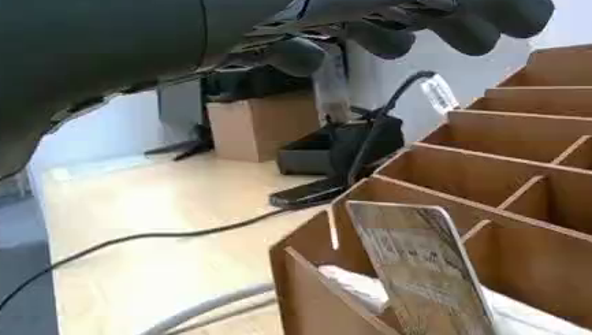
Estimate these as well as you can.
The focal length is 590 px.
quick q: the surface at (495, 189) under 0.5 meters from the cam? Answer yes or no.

yes

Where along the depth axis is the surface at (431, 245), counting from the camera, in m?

Looks like 0.112 meters.

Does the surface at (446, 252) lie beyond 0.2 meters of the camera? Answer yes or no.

no

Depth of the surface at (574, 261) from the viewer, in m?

Its depth is about 0.150 meters.

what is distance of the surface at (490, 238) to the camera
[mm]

I'd estimate 182 millimeters.

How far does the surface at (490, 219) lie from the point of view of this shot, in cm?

Close to 18.4 centimeters.

